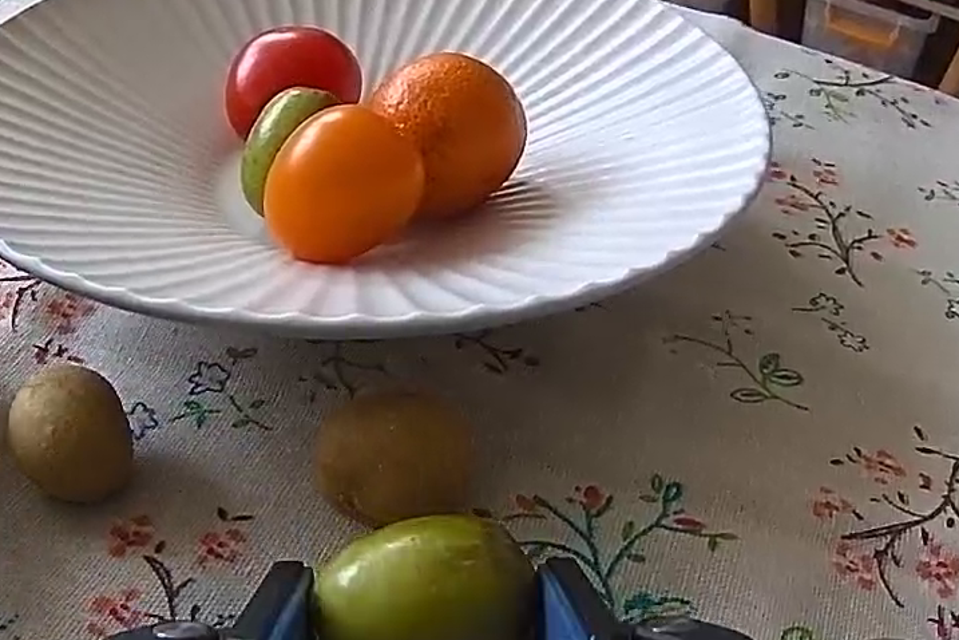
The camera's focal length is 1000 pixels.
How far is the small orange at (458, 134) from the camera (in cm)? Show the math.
True size: about 3.7 cm
Edges: (421, 58), (489, 197)
Apparent size = sqrt((489 - 421)^2 + (197 - 58)^2) = 155 px
Depth = focal length * true size / apparent size = 1000 * 3.7 / 155 = 23.9 cm
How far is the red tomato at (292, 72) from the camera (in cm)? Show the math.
True size: about 3.6 cm
Edges: (225, 94), (351, 53)
Apparent size = sqrt((351 - 225)^2 + (94 - 53)^2) = 133 px
Depth = focal length * true size / apparent size = 1000 * 3.6 / 133 = 27.1 cm
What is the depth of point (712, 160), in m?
0.222
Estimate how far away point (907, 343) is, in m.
0.233
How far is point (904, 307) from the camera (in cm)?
24.4
